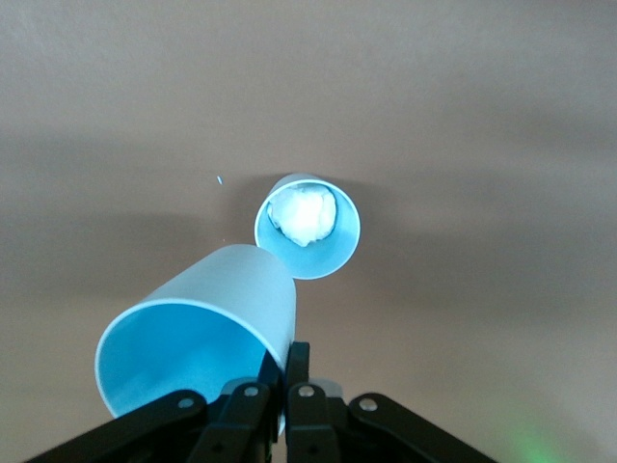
range the blue cup at (199, 341) to the spot at (187, 339) (cm) ... 0.7
spatial distance the spot at (511, 333) to the spot at (137, 283) (cm) ... 40.6
estimated depth of the blue cup at (199, 341) (cm) ... 19.9
dist the spot at (556, 398) to the spot at (325, 245) (cm) ... 38.7
